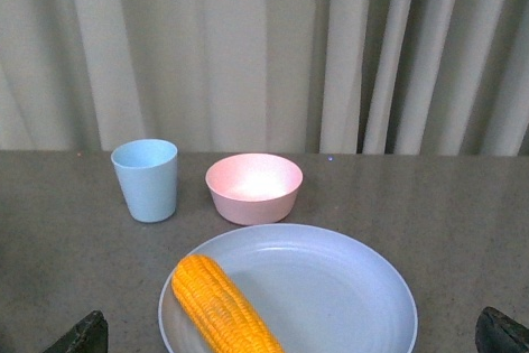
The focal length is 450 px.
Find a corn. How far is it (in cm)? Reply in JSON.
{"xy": [216, 306], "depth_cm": 36.2}
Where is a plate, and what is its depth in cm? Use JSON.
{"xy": [336, 305], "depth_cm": 42.5}
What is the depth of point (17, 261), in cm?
49.0
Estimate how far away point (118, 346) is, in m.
0.389
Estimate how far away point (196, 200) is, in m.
0.596
